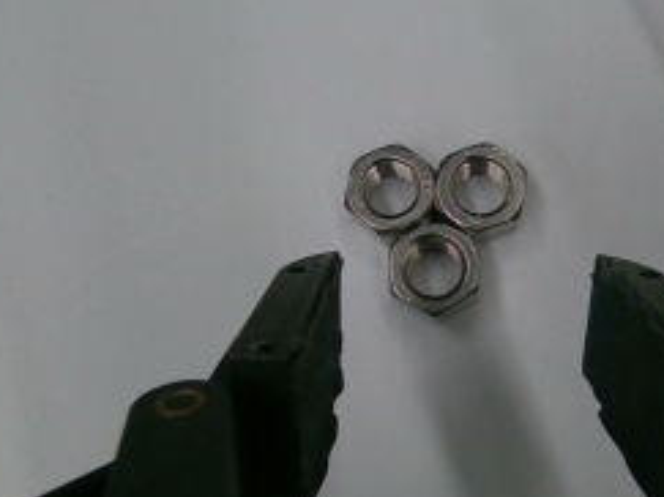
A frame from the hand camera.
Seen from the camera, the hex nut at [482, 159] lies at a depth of 15 centimetres.
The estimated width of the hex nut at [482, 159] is 2 centimetres.
